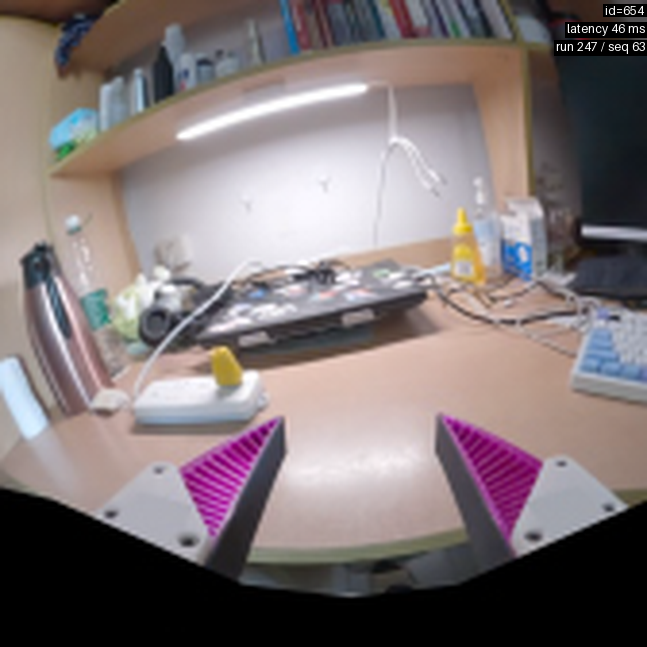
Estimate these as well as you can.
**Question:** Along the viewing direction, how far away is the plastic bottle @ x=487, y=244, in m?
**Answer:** 0.601 m or so.

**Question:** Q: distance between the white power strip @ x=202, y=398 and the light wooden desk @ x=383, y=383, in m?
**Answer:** The distance is about 0.215 m.

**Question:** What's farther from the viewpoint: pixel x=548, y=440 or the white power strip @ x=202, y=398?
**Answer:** The white power strip @ x=202, y=398.

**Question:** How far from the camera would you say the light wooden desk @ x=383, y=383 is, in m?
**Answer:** Somewhere near 0.386 m.

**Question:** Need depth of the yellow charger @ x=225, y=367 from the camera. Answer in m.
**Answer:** Depth: 0.380 m.

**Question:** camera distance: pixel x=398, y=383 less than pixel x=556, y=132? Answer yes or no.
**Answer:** Yes.

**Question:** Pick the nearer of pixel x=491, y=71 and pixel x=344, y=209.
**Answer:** Pixel x=491, y=71 is nearer.

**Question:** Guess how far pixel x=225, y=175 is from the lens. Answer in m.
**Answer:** The depth is 0.845 m.

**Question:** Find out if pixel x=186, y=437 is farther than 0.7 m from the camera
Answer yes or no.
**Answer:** No.

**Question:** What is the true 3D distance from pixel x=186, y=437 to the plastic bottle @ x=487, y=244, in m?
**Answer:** Close to 0.616 m.

